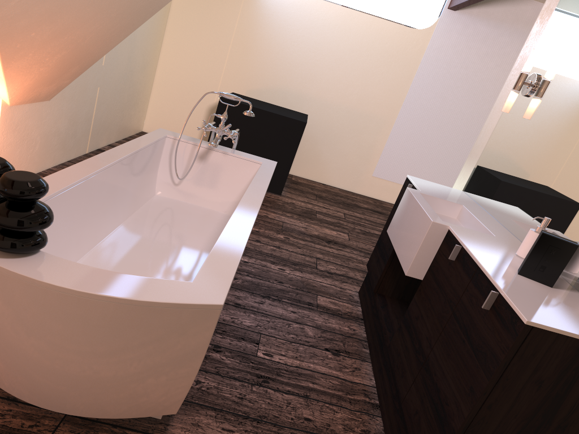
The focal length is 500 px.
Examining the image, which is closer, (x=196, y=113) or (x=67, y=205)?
(x=67, y=205)

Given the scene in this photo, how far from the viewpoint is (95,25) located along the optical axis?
9.23ft

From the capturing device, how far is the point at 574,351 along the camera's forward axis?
1.37 m

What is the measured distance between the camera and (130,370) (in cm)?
145

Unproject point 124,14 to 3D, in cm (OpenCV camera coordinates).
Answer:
(-98, -132, 297)

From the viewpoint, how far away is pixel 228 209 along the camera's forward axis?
10.5ft

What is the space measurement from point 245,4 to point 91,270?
4982 millimetres

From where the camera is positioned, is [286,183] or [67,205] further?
[286,183]

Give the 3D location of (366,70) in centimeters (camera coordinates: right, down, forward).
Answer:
(87, -189, 571)

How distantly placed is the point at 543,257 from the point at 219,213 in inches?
78.1

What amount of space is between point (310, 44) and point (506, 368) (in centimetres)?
495

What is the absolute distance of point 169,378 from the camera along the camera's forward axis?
1.53 m

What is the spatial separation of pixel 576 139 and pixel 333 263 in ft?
6.54

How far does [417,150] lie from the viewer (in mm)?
5983

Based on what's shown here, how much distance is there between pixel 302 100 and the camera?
5.85m

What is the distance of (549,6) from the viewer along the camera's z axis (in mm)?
2836

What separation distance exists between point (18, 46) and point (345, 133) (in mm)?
4076

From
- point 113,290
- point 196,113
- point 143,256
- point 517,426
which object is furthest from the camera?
point 196,113

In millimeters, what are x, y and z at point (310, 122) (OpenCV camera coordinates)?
(251, -1352, 5933)

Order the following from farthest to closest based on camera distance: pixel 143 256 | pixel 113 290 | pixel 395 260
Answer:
1. pixel 395 260
2. pixel 143 256
3. pixel 113 290

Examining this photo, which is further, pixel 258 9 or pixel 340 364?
pixel 258 9

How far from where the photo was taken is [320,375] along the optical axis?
2.38 metres

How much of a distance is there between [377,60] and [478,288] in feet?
14.9
